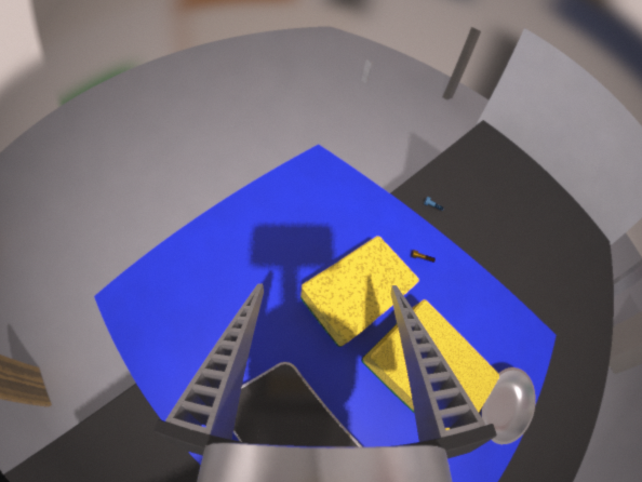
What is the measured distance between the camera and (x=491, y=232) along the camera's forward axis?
301 millimetres

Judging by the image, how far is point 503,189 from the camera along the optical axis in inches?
14.19

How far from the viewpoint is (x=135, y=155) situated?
1489mm

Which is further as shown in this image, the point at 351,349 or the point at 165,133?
the point at 165,133

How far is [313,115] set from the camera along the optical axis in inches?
76.35

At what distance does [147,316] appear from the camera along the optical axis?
0.19m

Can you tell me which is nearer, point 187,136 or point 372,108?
point 187,136

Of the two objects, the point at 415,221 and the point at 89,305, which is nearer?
the point at 415,221

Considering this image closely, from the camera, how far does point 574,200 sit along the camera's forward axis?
407 millimetres

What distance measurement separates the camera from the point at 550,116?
0.37 meters

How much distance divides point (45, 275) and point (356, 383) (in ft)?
6.17

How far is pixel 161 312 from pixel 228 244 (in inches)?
3.78

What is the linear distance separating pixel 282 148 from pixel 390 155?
0.79 metres

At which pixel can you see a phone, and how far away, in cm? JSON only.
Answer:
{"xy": [286, 413], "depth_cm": 16.5}

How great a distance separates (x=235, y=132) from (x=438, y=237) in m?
1.81

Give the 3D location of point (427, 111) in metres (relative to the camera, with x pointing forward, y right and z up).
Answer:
(2.309, 1.133, 1.368)

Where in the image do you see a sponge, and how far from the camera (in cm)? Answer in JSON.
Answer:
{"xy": [357, 290], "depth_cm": 20.4}

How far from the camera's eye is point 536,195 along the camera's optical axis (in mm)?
376

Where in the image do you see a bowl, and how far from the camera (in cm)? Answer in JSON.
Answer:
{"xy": [510, 405], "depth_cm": 17.5}

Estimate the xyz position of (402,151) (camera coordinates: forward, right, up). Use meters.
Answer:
(1.816, 0.630, 0.685)

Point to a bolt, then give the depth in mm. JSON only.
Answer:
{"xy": [422, 256], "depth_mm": 258}
